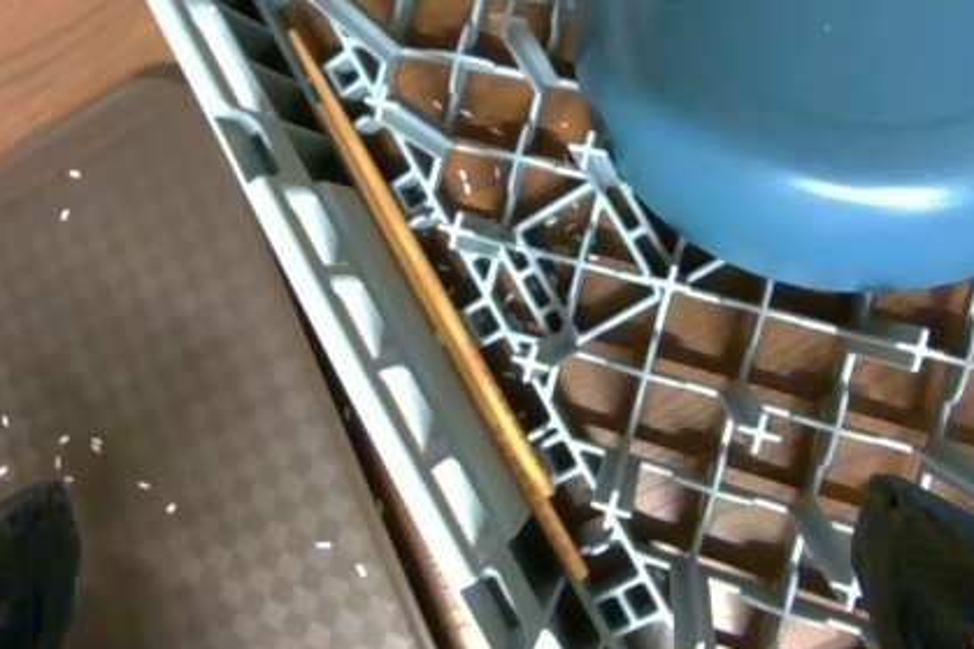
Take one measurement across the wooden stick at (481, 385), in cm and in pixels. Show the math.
True size ≈ 27.4 cm
Opposite edges: (291, 34), (585, 575)
Apparent size = √((585 - 291)² + (575 - 34)²) = 616 px
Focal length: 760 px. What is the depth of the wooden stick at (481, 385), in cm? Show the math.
Distance from the camera = focal length × true size / apparent size = 760 × 27.4 / 616 = 33.8 cm
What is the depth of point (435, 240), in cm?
34.9
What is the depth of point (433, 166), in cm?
35.0
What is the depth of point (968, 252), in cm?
22.9
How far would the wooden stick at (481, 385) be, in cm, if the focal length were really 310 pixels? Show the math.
Distance from the camera = focal length × true size / apparent size = 310 × 27.4 / 616 = 13.8 cm
